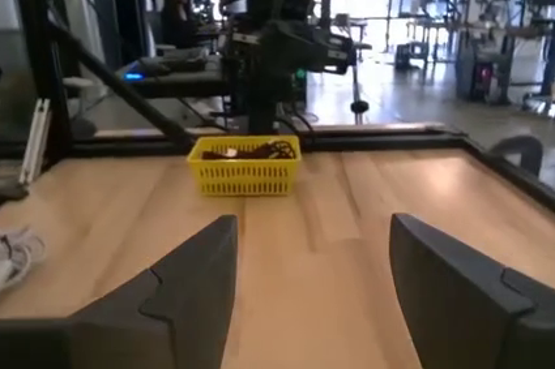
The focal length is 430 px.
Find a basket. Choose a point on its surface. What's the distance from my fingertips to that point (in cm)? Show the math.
Where the fingertips would meet: pixel (318, 230), depth ≈ 10.9 cm
Basket: pixel (226, 176), depth ≈ 57.2 cm
Forward = object depth - fingertip depth = 57.2 - 10.9 = 46.3 cm
Right of the fingertips ≈ -7.8 cm
Down from the fingertips ≈ 0.6 cm
Straight-line distance = √(forward² + right² + down²) = √(46.3² + (-7.8)² + 0.6²) = 47.0 cm
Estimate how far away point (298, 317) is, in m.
0.359
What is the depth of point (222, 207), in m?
0.559
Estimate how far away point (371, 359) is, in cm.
31.5
